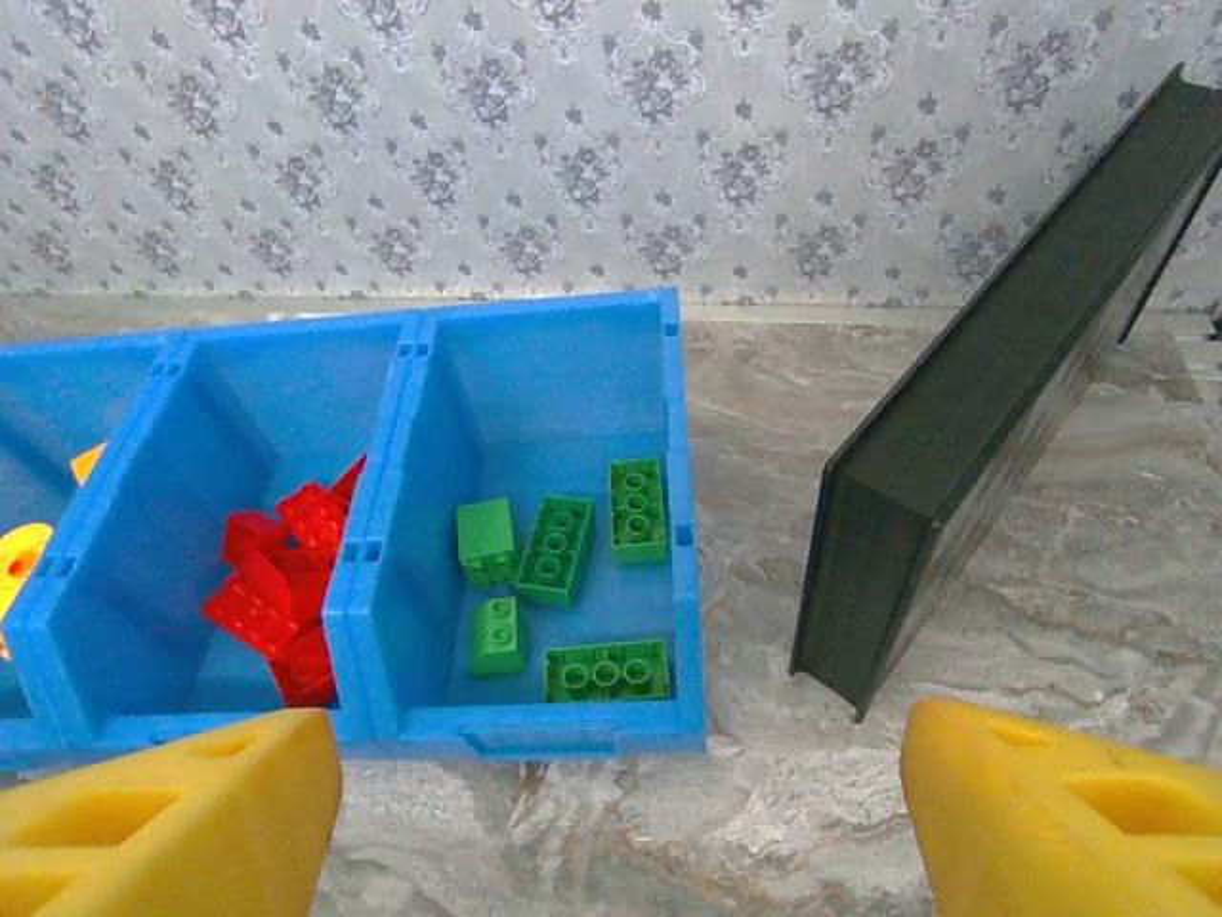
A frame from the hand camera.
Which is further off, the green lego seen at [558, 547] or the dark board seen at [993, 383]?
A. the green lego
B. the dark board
A

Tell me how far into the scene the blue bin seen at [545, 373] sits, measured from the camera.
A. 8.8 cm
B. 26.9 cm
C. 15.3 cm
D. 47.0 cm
D

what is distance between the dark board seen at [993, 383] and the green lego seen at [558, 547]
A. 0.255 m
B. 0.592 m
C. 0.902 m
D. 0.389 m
A

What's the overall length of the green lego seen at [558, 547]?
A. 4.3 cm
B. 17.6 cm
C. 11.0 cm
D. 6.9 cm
D

